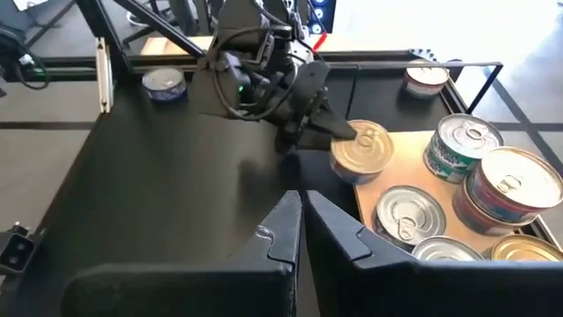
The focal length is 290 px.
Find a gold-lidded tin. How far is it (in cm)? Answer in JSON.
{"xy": [519, 246], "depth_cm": 29.7}
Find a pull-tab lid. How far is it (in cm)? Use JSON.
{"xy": [470, 136], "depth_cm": 39.5}
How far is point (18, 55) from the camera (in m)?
0.628
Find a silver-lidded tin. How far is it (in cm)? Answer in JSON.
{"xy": [164, 86], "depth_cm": 59.5}
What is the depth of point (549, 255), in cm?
29.2
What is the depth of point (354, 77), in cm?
63.6
